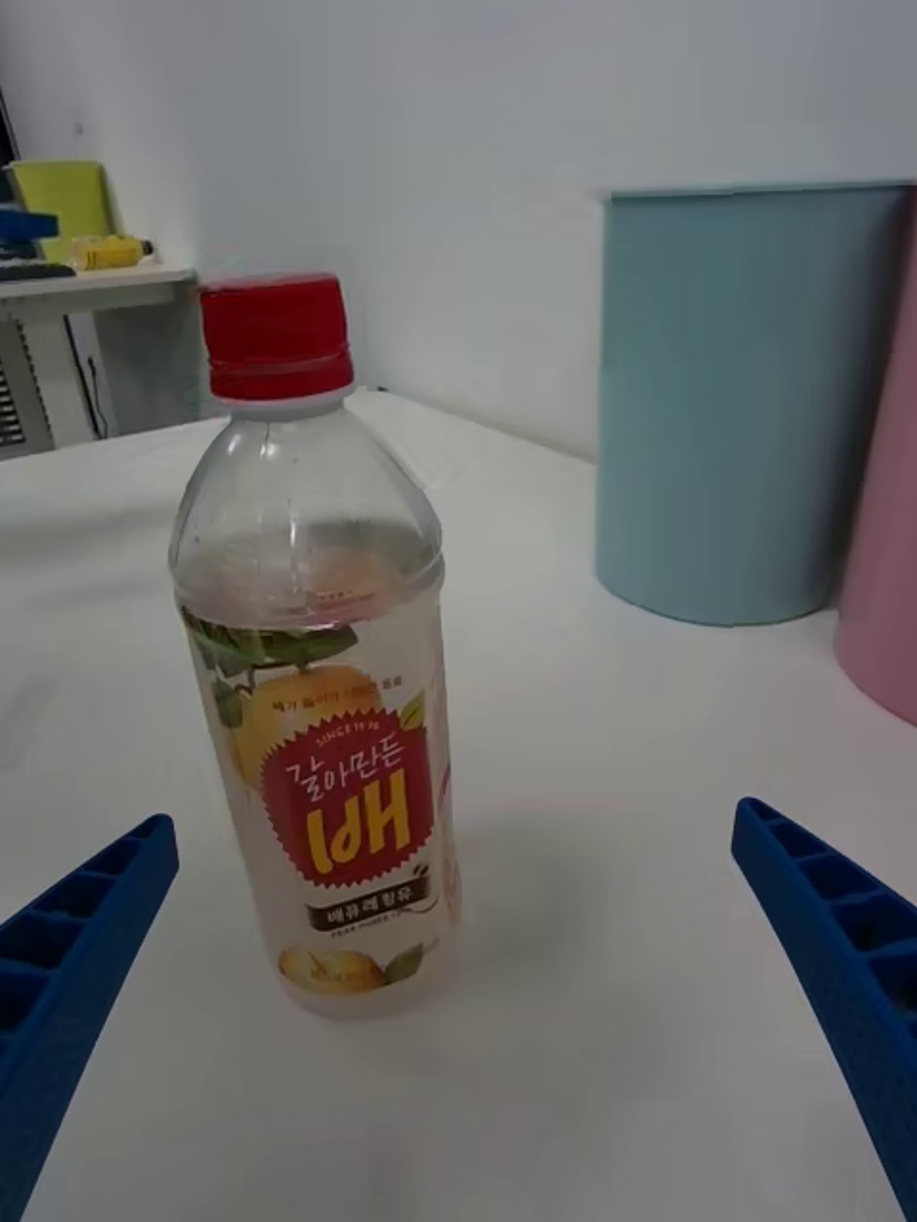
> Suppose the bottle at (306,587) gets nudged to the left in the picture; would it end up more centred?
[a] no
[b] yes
a
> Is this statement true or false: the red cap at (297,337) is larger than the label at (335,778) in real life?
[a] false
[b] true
a
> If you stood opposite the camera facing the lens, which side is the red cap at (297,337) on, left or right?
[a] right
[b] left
a
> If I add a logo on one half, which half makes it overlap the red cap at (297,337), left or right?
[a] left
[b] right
a
